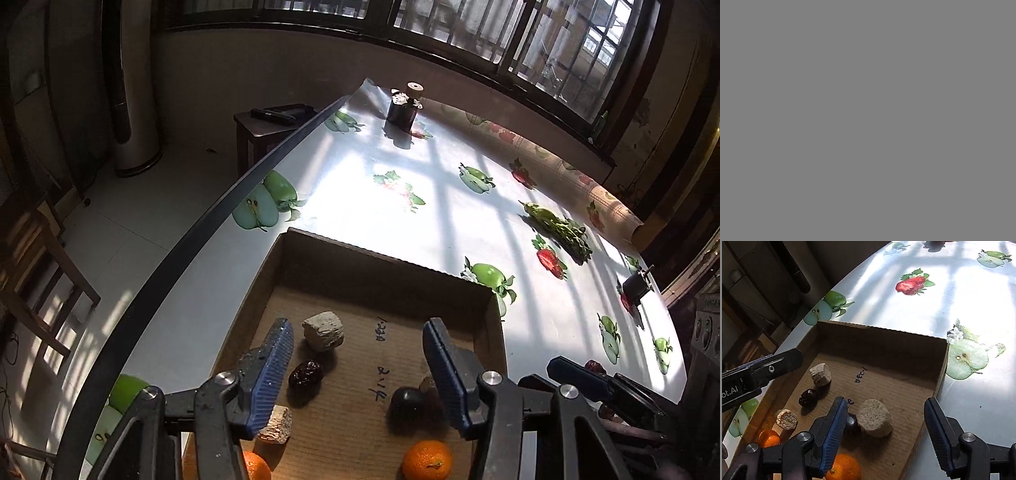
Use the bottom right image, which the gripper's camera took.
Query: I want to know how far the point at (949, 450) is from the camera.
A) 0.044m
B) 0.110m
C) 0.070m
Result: C)
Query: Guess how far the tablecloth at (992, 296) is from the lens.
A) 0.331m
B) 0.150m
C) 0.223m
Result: C)
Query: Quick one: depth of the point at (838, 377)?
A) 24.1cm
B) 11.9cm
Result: A)
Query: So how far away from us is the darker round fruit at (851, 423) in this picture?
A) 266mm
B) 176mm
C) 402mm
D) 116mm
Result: B)
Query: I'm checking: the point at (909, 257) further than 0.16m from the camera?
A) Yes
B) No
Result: A)
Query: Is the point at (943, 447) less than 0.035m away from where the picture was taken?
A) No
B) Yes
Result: A)
